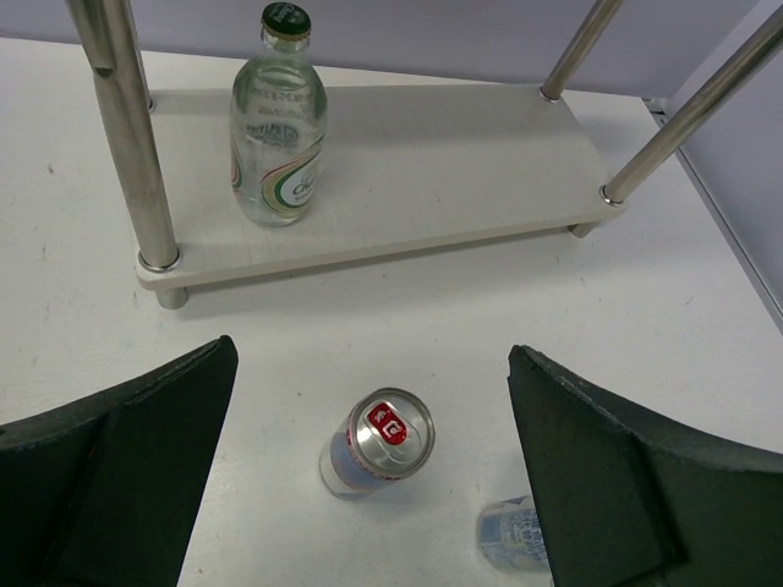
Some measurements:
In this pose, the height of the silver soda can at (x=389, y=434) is 13.3cm.
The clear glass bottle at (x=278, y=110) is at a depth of 30.0cm.
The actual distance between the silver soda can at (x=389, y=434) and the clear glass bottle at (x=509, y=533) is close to 14.5cm.
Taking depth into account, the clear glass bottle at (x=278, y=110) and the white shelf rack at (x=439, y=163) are 22.1cm apart.
